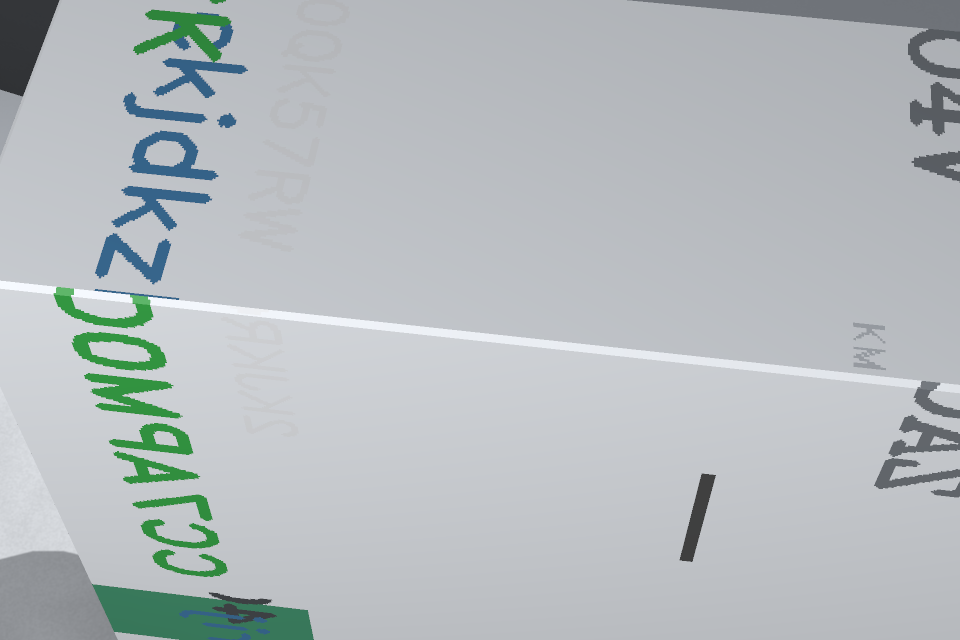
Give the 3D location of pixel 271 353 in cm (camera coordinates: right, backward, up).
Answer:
(-2.9, -22.5, -0.5)

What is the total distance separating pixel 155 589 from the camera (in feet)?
0.986

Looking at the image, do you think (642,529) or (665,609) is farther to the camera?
(665,609)

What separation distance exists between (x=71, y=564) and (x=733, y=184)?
204mm

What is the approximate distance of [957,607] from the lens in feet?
0.867

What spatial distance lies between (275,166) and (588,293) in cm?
5.0

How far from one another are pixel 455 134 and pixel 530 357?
0.038 m

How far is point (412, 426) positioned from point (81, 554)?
87mm

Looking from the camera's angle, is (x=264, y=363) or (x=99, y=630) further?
(x=99, y=630)

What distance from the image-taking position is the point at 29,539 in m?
0.371

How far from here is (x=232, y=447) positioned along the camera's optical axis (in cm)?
25.0

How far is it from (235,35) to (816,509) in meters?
0.115

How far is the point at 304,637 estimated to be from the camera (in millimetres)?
311

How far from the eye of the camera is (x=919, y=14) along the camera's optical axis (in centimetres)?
46.8

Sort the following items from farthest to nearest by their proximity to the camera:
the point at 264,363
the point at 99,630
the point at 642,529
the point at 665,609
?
1. the point at 99,630
2. the point at 665,609
3. the point at 642,529
4. the point at 264,363

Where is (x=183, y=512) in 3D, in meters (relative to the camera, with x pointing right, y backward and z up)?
(-0.050, -0.271, -0.033)

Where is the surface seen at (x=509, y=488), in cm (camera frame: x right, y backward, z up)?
(0.5, -24.9, -2.6)

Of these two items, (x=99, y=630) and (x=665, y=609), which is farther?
(x=99, y=630)

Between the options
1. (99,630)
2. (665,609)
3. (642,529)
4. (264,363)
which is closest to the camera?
(264,363)

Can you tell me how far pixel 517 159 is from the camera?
0.232 m

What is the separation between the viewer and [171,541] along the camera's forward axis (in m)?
0.282

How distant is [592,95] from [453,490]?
2.58 inches

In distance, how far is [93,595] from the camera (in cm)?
36.3
